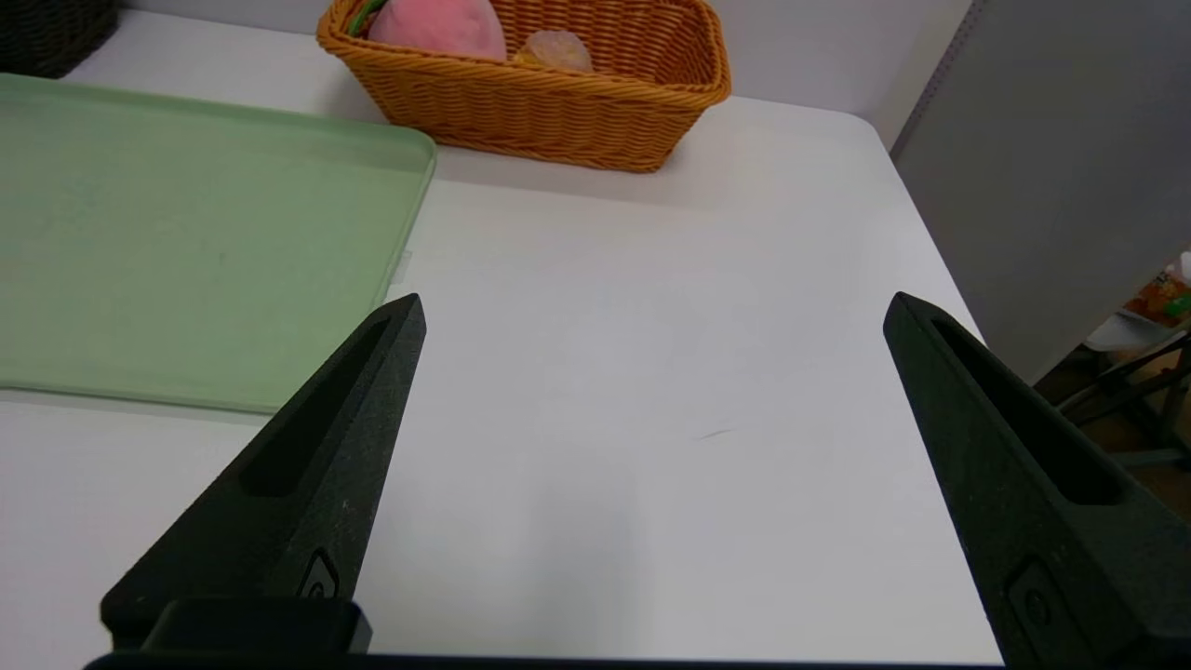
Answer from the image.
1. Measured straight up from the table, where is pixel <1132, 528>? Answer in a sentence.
Its height is 21.7cm.
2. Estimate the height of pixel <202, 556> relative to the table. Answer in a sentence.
Its height is 20.6cm.
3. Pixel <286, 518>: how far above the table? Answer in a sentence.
Its height is 20.5cm.
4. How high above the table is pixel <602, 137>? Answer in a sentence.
Its height is 3.3cm.
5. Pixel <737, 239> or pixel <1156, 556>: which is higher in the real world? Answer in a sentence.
Pixel <1156, 556> is higher.
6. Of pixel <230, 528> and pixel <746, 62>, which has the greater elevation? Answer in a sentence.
Pixel <230, 528> is higher.
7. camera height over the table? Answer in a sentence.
It's 27.4cm up.
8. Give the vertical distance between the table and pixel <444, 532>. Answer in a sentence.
Its height is 0.0cm.
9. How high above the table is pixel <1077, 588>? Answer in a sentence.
Its height is 21.3cm.
